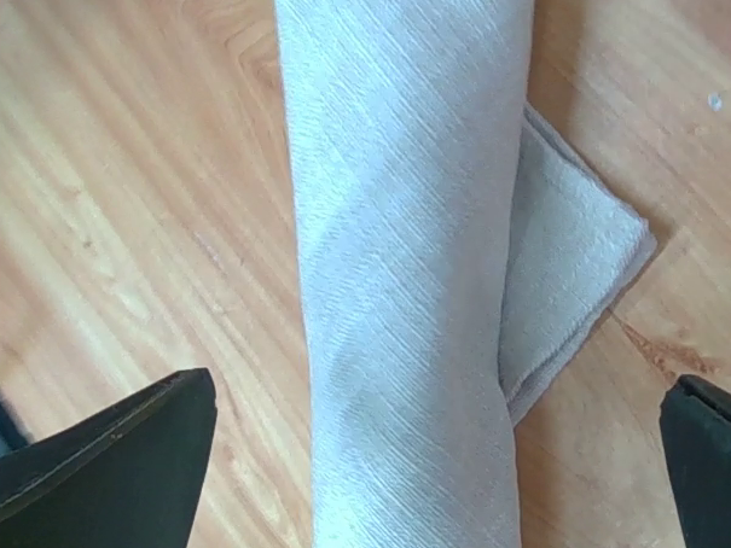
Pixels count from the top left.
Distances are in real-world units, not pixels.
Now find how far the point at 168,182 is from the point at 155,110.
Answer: Looks like 2.3 cm.
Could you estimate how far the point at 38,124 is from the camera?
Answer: It's 28.5 cm away.
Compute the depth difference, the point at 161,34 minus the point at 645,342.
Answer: The point at 161,34 is 6.7 cm farther back.
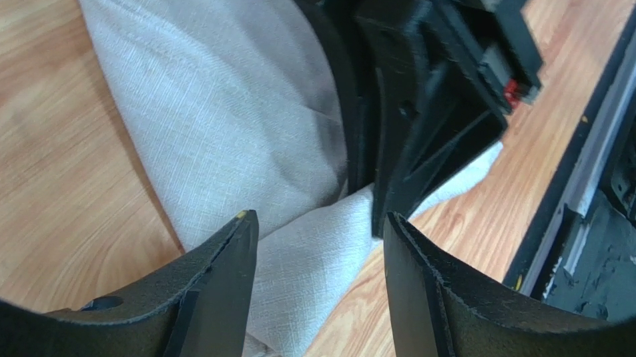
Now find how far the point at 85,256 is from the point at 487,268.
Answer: Looks like 23.9 cm.
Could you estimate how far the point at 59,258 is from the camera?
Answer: It's 16.4 cm away.
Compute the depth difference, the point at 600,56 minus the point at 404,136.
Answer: The point at 600,56 is 26.7 cm farther back.
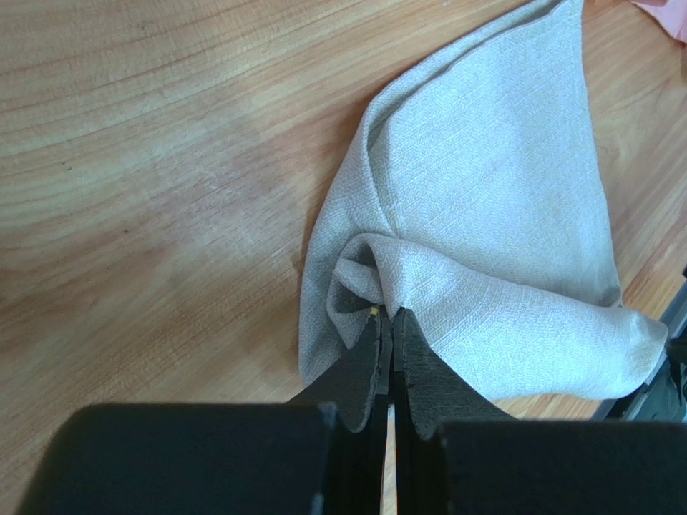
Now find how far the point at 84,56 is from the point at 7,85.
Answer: Looks like 1.6 cm.
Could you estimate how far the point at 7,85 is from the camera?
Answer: It's 10.7 cm away.
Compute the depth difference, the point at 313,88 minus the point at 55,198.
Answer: The point at 313,88 is 3.1 cm farther back.
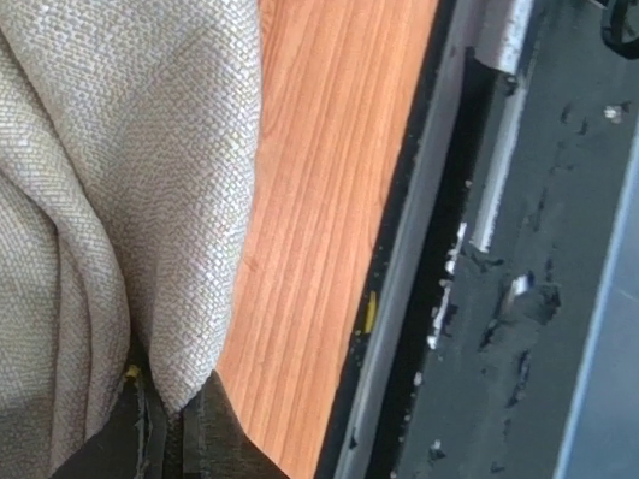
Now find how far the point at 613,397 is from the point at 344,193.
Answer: Looks like 22.3 cm.
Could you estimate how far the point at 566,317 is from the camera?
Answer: It's 31.6 cm away.
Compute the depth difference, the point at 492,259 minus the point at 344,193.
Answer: The point at 492,259 is 6.3 cm farther back.
